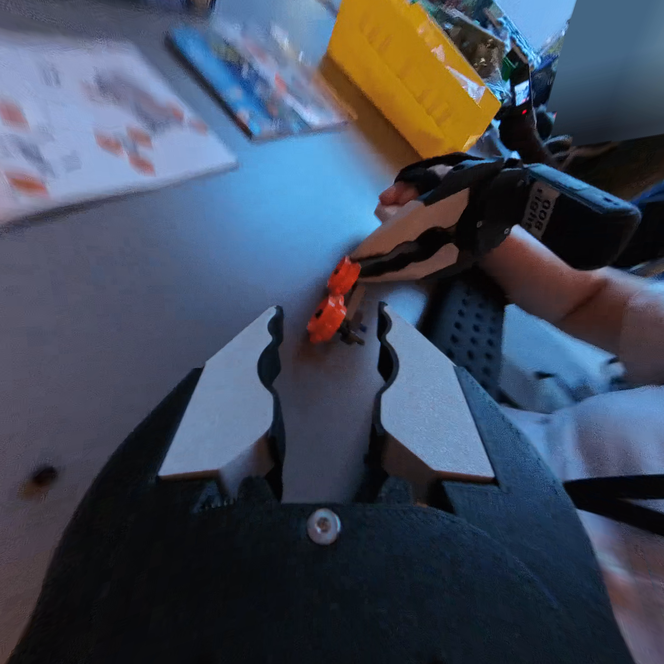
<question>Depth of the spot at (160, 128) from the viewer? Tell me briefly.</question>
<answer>The camera is 8.7 inches from the spot at (160, 128).</answer>
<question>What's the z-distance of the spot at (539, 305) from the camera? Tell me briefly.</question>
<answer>14.1 inches or so.</answer>
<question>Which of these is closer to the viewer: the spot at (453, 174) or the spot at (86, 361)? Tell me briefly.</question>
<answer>The closer one is the spot at (86, 361).</answer>
